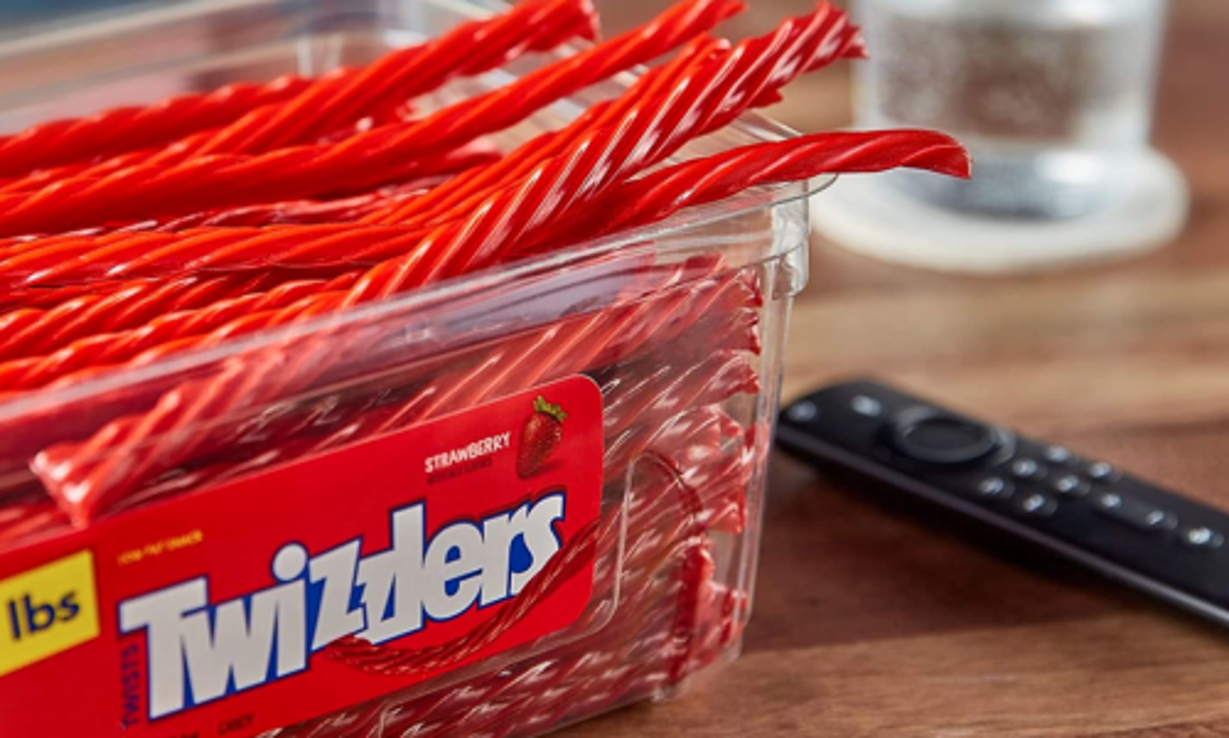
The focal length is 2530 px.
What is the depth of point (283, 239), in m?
0.496
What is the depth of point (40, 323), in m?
0.479
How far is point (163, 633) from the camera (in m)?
0.462
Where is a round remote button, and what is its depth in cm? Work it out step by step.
Position in the image: (942, 439)
Opposite edges: (893, 431), (996, 446)
Size in pixels = sqrt((996 - 893)**2 + (446 - 431)**2) = 104 px
True size ~ 2.6 cm
Distance = focal length * true size / size in pixels = 2530 * 2.6 / 104 = 63.2 cm
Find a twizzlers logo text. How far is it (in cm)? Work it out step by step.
Position in the image: (365, 579)
Opposite edges: (148, 677), (561, 485)
Size in pixels = sqrt((561 - 148)**2 + (677 - 485)**2) = 455 px
True size ~ 8.6 cm
Distance = focal length * true size / size in pixels = 2530 * 8.6 / 455 = 47.8 cm
